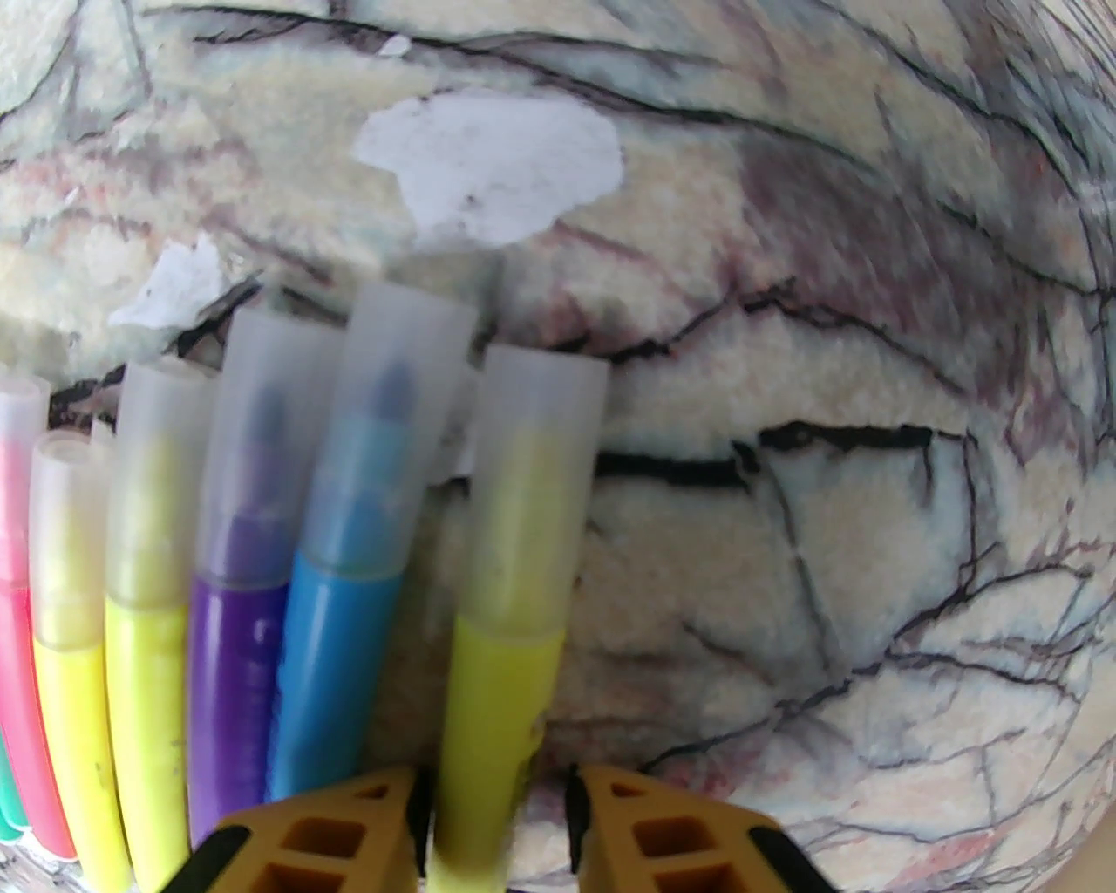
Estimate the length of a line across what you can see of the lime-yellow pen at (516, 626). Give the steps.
Physical size ≈ 1.5 cm
Edge pixels: (454, 617), (565, 634)
Apparent size = sqrt((565 - 454)^2 + (634 - 617)^2) = 112 px
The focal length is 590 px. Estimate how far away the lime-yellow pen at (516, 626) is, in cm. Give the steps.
Distance from the camera = focal length * physical size / apparent size = 590 * 1.5 / 112 = 7.9 cm
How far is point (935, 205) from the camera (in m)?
0.072
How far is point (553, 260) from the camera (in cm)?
7.5
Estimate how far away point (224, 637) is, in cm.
7.2
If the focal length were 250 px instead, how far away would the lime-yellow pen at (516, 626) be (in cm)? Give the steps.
Distance from the camera = focal length * physical size / apparent size = 250 * 1.5 / 112 = 3.3 cm
